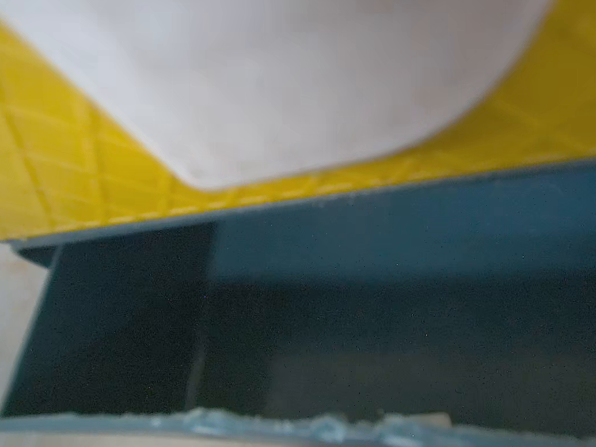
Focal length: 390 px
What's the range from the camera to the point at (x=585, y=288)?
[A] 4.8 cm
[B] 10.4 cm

[B]

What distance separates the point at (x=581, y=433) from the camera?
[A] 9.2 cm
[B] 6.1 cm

[A]

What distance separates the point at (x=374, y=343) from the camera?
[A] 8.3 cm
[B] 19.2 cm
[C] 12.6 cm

[C]

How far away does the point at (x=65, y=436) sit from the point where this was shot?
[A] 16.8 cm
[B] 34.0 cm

[A]

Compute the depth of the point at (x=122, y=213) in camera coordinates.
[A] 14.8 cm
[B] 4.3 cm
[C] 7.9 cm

[C]

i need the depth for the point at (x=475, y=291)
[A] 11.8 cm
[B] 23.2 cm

[A]

